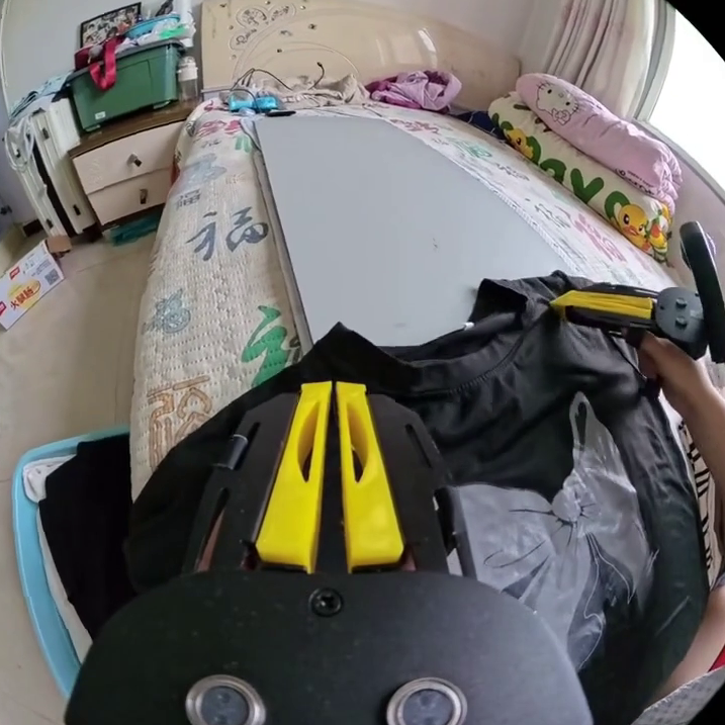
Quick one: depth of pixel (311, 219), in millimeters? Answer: 300
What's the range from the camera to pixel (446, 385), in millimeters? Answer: 196
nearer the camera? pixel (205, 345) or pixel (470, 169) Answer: pixel (205, 345)
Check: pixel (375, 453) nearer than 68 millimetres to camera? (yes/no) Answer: no
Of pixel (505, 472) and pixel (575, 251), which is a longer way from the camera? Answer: pixel (575, 251)
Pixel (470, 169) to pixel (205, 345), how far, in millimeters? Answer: 681
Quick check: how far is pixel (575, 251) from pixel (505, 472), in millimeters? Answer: 481
